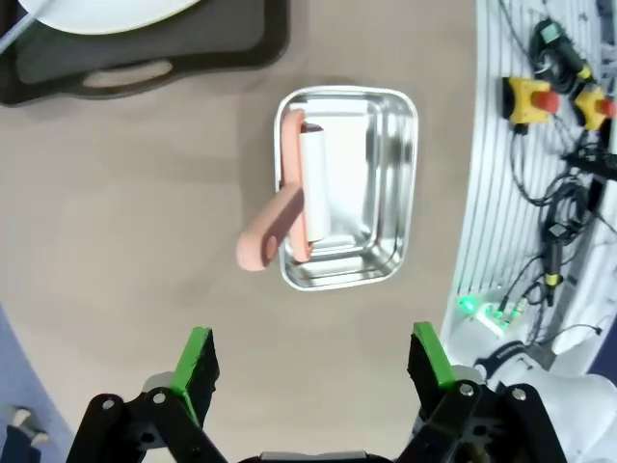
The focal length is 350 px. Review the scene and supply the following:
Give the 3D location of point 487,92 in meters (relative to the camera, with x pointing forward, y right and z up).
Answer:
(0.513, 0.309, 0.249)

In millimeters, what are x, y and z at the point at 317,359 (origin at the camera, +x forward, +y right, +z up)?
(447, 13, -162)

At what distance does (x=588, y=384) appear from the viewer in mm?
410

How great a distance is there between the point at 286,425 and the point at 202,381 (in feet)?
1.454

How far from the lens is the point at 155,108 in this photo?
0.934 feet

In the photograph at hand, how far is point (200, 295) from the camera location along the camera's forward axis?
1.211 feet

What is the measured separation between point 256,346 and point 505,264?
1.843ft

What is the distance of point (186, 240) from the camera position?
341mm

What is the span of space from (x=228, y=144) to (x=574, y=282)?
3.024ft

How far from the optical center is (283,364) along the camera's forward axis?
437 mm

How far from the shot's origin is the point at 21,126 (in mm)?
249

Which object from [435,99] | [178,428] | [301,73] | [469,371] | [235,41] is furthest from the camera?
[435,99]

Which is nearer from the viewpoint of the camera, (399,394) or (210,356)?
(210,356)

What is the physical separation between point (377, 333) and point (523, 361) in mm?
350

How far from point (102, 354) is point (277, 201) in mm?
312

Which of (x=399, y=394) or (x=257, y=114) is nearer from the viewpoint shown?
(x=257, y=114)

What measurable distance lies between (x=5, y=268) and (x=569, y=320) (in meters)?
1.209

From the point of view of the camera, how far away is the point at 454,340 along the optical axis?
2.245ft

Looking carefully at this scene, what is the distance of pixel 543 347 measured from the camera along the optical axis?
853 mm

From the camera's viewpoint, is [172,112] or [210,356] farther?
[172,112]

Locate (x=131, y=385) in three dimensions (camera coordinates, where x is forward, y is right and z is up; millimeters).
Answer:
(394, -233, -196)

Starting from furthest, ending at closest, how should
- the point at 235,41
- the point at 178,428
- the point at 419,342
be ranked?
the point at 235,41 > the point at 419,342 > the point at 178,428

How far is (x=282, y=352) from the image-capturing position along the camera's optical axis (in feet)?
1.404
